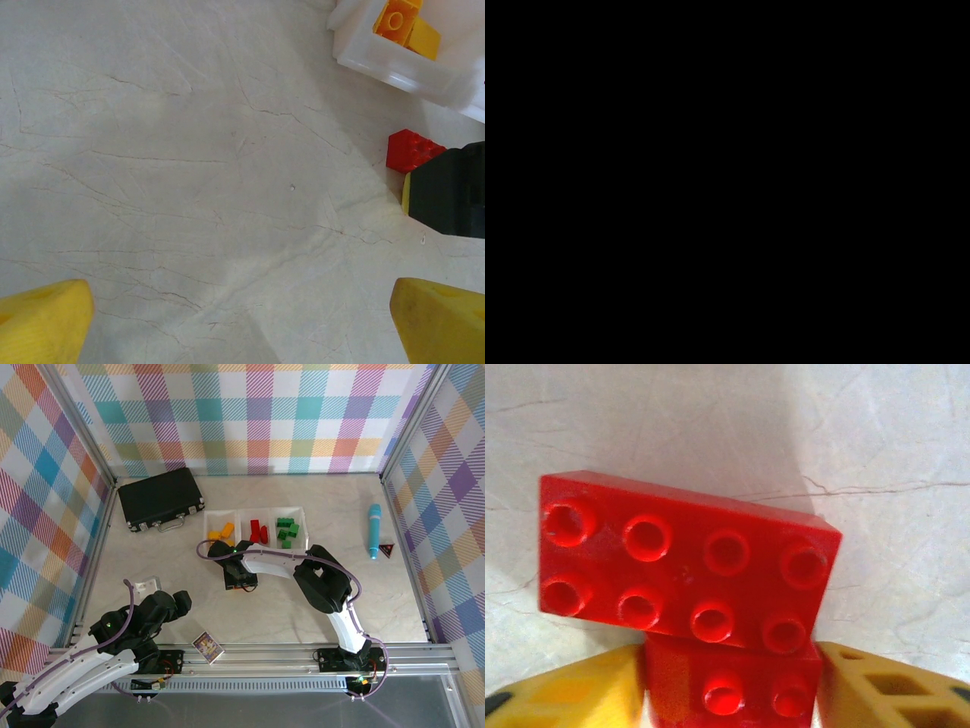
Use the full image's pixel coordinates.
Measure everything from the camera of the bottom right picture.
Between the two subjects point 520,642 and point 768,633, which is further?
point 520,642

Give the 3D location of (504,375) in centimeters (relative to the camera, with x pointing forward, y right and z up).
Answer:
(7.0, -5.2, 4.1)

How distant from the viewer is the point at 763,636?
0.065m

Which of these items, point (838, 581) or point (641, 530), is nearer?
point (641, 530)

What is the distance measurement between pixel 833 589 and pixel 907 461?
0.128 ft

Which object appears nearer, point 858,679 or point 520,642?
point 858,679

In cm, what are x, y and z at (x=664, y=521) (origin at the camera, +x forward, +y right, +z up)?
(5.9, -1.2, 0.5)

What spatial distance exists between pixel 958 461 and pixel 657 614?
0.084 metres

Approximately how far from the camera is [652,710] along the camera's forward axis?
81 millimetres

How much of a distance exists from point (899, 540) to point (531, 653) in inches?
4.57

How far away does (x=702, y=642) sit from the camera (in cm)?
7.2

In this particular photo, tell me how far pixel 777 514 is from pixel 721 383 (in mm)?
34

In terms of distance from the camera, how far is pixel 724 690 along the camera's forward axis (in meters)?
0.070

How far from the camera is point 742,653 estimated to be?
2.74 inches

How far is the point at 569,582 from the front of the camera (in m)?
0.061

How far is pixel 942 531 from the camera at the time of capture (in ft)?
0.266

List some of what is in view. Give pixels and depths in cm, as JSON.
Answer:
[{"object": "small brick", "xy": [727, 660], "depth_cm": 7.0}, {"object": "long brick", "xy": [682, 561], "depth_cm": 6.2}]

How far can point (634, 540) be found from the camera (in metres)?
0.061
